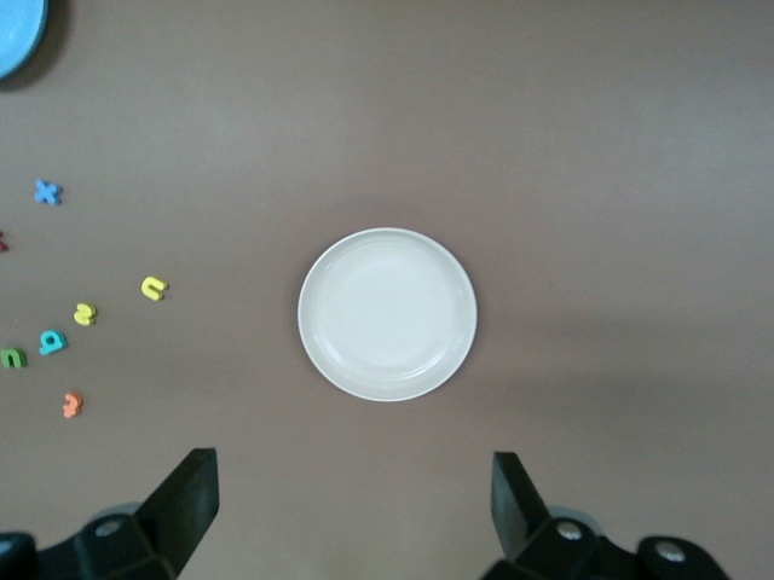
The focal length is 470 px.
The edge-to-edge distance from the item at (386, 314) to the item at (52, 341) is 11.6 inches.
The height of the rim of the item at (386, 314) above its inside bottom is 0.7 inches.
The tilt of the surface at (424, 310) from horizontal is 2 degrees.
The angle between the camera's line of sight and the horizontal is 79 degrees.
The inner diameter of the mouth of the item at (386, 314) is 7.4 inches.
